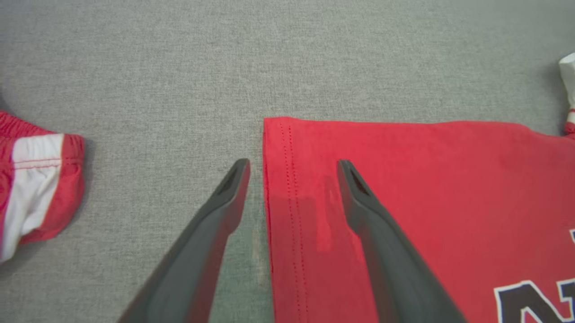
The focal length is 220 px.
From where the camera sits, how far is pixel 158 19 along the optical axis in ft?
0.568

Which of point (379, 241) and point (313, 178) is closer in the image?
point (379, 241)

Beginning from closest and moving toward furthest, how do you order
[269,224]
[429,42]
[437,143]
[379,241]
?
[379,241]
[269,224]
[437,143]
[429,42]

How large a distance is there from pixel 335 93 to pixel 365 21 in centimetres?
8.4

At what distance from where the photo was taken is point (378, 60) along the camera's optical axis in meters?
0.176

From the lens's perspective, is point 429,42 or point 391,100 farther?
point 429,42

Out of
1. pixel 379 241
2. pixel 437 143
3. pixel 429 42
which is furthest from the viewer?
pixel 429 42

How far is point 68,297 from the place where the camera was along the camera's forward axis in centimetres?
11.6

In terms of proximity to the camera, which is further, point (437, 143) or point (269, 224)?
point (437, 143)

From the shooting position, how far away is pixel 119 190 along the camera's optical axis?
13.2 centimetres

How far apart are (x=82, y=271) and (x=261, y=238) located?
0.342 ft

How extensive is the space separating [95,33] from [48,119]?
0.076 metres

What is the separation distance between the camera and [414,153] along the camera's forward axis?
0.155 m

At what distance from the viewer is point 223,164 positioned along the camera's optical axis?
14.1cm

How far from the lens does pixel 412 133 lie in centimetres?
16.0

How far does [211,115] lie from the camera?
15.0 centimetres

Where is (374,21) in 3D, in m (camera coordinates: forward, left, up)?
(0.191, -0.078, 0.118)

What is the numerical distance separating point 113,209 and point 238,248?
7.9 cm

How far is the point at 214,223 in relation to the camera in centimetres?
7.2

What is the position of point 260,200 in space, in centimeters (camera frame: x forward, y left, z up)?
(13.7, 1.6, -2.9)

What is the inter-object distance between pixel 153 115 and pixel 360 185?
0.139 m

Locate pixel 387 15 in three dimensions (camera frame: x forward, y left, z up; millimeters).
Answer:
(196, -92, 127)

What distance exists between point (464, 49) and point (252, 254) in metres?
0.245
